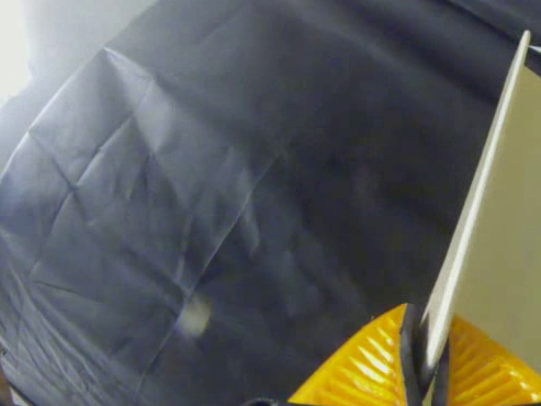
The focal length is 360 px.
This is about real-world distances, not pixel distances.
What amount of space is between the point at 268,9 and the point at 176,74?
328mm

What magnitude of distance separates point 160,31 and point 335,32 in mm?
550

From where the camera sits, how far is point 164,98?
854 millimetres

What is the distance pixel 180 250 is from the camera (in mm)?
710

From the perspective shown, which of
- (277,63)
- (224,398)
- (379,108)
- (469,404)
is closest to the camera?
(469,404)

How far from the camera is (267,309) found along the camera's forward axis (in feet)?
2.077

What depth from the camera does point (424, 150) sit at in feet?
2.148

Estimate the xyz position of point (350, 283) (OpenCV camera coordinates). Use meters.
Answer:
(0.132, 0.163, 0.612)

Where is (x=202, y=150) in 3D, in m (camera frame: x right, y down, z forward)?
(-0.153, -0.121, 0.773)

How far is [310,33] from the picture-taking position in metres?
0.822

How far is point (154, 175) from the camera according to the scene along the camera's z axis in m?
0.786

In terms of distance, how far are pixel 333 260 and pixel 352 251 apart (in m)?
0.040

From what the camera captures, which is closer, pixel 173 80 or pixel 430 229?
pixel 430 229

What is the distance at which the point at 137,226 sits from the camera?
75.8cm

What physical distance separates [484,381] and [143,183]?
31.43 inches

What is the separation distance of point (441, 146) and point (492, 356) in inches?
25.71

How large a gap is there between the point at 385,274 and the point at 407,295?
2.27 inches

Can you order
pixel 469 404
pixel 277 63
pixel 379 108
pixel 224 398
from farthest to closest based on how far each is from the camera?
pixel 277 63, pixel 379 108, pixel 224 398, pixel 469 404

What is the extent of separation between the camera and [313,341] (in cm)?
59.8

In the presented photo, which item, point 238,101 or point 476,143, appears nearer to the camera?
point 476,143

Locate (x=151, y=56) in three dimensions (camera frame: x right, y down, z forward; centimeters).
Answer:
(-38.4, -44.1, 92.7)

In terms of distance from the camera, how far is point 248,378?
0.603m
